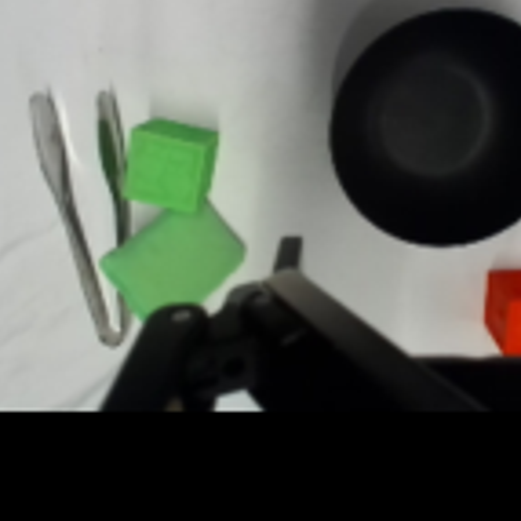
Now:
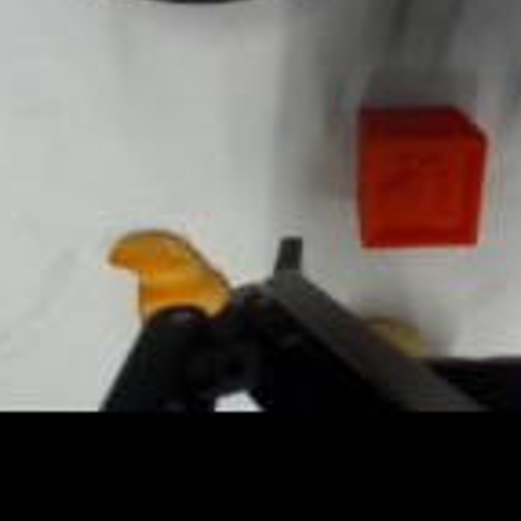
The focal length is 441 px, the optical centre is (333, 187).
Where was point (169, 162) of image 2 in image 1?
[371, 299]
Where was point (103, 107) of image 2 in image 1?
[339, 270]
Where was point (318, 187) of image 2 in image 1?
[457, 312]
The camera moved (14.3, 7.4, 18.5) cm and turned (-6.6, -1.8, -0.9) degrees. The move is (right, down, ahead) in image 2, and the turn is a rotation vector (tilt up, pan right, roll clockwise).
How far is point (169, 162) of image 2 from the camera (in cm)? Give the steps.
In image 1: (371, 299)
Lens distortion: small
Corrected for the turn = (371, 299) rotated by (6.6, 1.8, 0.9) degrees = (383, 247)
Parallax in x = 383 - 169 = 214 px
Pixels from centre = 383 - 333 = 50 px
Depth = (focal length · move right - pixels from centre · move ahead) / parallax = (441 · 14.3 - 50 · 18.5) / 214 = (6306.3 - 925) / 214 = 5381.3 / 214 = 25.1 cm
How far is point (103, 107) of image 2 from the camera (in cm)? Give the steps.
In image 1: (339, 270)
Lens distortion: small
Corrected for the turn = (339, 270) rotated by (6.6, 1.8, 0.9) degrees = (352, 219)
Parallax in x = 352 - 103 = 249 px
Pixels from centre = 352 - 333 = 19 px
Depth = (focal length · move right - pixels from centre · move ahead) / parallax = (441 · 14.3 - 19 · 18.5) / 249 = (6306.3 - 351.5) / 249 = 5954.8 / 249 = 23.9 cm
